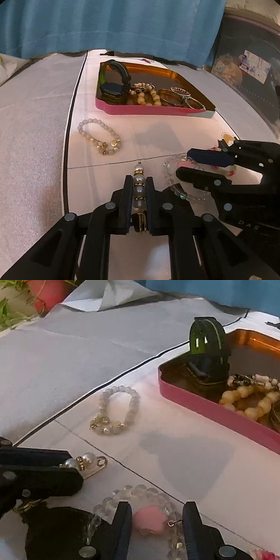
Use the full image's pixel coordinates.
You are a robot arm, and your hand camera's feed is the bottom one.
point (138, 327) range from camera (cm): 41.5
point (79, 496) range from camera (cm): 13.8
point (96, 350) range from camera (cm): 33.1
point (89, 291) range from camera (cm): 58.9
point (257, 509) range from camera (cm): 12.0
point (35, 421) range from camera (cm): 20.5
